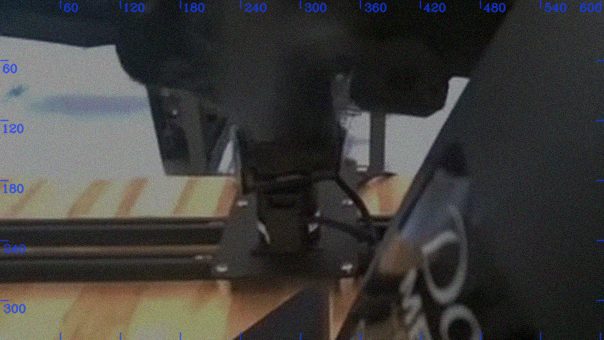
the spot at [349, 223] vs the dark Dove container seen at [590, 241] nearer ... the dark Dove container seen at [590, 241]
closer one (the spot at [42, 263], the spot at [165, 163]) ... the spot at [42, 263]
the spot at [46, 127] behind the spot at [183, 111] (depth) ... 25 in
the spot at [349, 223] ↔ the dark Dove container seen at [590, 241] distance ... 19 in
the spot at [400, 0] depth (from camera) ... 5 in
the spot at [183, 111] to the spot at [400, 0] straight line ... 86 in
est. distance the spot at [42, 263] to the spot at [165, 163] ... 77 in
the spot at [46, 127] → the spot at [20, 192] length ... 94 in
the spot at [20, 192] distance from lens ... 27 in
